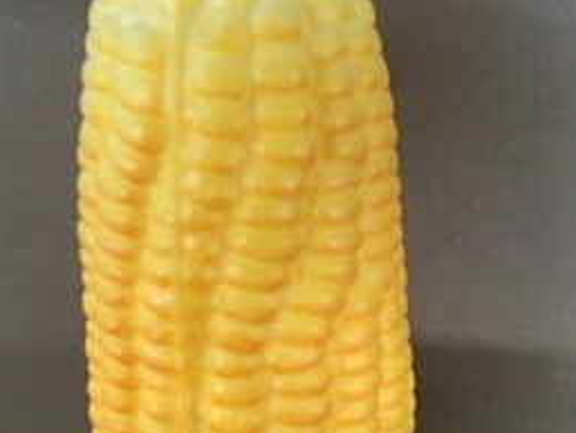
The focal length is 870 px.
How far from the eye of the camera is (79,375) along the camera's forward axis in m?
0.167

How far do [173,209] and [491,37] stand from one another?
0.201 feet

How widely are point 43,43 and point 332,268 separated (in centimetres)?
6.7

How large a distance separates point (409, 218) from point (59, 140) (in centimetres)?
6.1

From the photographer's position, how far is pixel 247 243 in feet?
0.335

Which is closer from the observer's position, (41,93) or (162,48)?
(162,48)

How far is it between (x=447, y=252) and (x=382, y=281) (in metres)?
0.039

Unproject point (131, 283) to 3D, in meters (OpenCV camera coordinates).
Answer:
(-0.019, 0.008, 0.107)

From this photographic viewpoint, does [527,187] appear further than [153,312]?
Yes

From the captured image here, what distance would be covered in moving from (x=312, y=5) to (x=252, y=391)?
0.047 m

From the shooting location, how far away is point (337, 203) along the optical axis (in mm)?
104

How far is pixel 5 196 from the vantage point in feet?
0.505

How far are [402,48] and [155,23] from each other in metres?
0.050

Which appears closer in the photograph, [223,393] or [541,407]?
[223,393]

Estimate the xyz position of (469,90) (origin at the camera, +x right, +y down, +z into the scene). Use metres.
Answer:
(0.029, -0.020, 0.137)

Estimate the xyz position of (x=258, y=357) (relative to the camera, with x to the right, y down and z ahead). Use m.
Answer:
(-0.004, 0.017, 0.107)

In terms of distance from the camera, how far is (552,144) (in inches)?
5.45

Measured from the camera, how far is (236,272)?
103mm

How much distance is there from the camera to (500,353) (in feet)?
0.507

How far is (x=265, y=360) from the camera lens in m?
0.107

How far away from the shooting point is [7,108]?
147 millimetres
